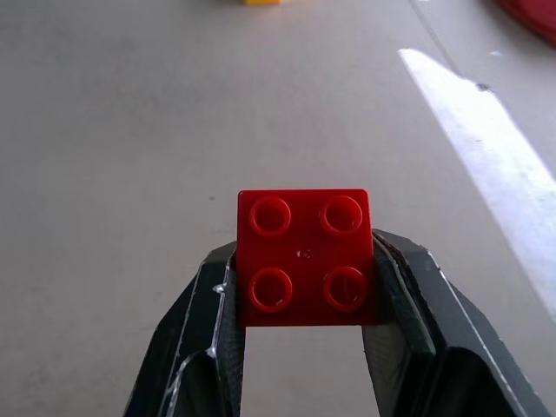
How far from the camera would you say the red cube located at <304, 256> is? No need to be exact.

Around 8cm

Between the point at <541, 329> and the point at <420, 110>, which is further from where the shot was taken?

The point at <420, 110>

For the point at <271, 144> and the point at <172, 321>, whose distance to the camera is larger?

The point at <271, 144>

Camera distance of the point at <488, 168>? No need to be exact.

Around 21cm

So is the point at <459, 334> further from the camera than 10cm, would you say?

No

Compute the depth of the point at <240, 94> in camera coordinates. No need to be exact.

Around 22cm

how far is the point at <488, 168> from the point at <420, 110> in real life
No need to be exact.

Around 6cm

